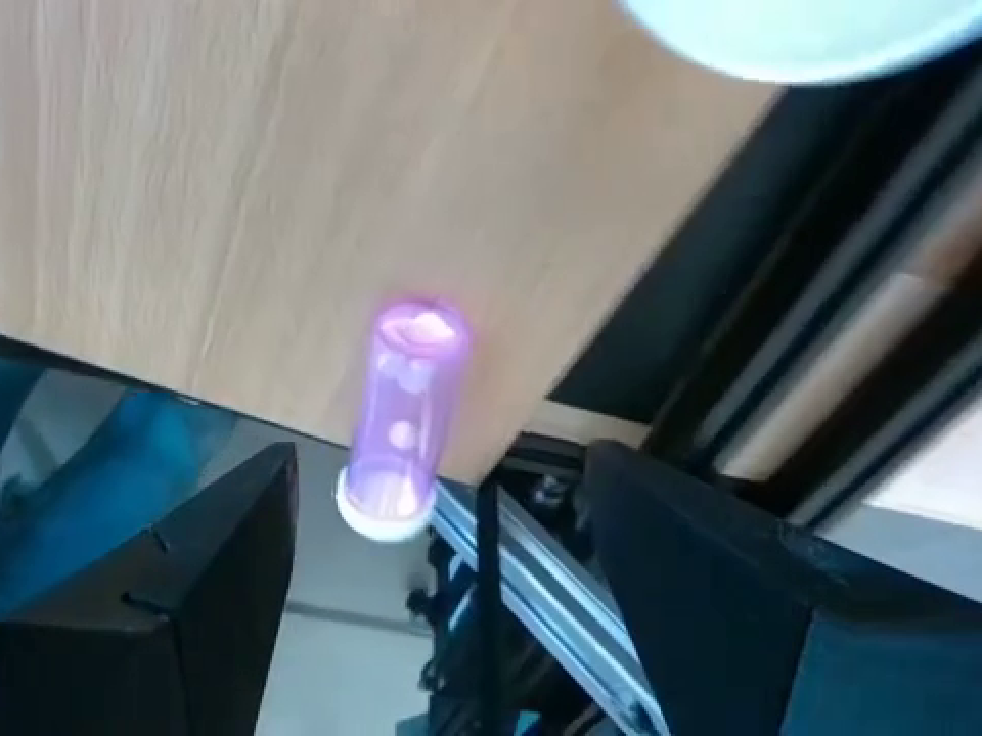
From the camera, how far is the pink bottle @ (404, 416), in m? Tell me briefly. The pink bottle @ (404, 416) is at a depth of 0.172 metres.
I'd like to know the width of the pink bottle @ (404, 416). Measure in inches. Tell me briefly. In reality, the pink bottle @ (404, 416) is 0.9 inches wide.
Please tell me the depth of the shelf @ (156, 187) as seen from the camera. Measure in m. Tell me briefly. The shelf @ (156, 187) is at a depth of 0.147 metres.
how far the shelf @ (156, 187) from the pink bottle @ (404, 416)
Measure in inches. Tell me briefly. The straight-line distance between the shelf @ (156, 187) and the pink bottle @ (404, 416) is 3.2 inches.
